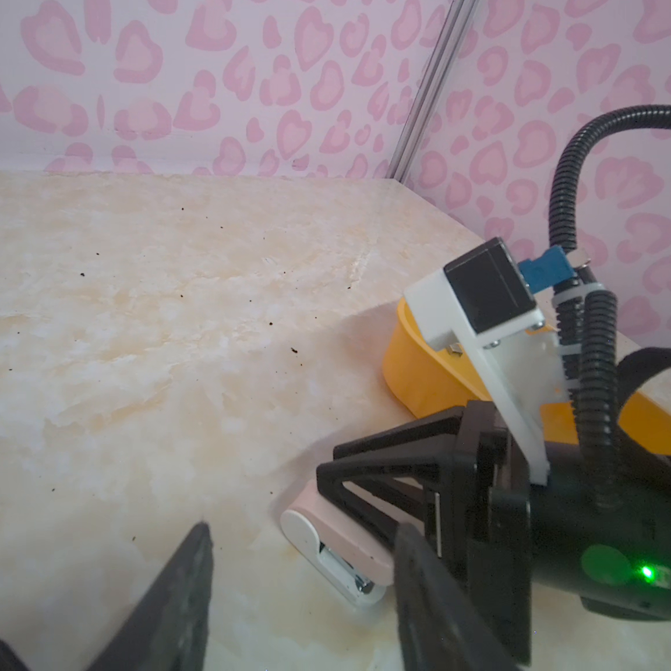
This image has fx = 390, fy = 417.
[request] The yellow tray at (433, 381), left or right of the fingertips, and how much? Use cm.
[reply] right: 10 centimeters
[request] Estimate how much forward motion is left before the fingertips draw even with the yellow tray. Use cm.
[reply] 18 centimeters
